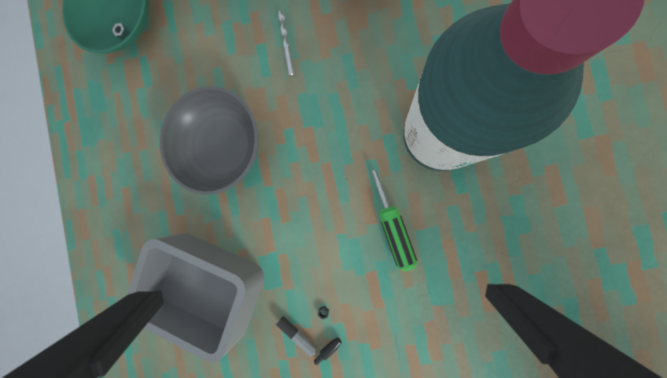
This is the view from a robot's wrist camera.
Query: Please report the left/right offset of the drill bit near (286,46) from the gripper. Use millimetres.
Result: Left 37 millimetres
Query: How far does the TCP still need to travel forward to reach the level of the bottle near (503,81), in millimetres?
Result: Around 33 millimetres
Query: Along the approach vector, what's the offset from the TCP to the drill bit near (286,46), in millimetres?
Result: Around 223 millimetres
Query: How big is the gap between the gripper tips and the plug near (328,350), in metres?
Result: Around 0.203 metres
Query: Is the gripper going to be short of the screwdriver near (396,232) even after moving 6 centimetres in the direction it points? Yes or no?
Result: Yes
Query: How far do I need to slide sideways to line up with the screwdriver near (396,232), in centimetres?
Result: Right 6.0 centimetres
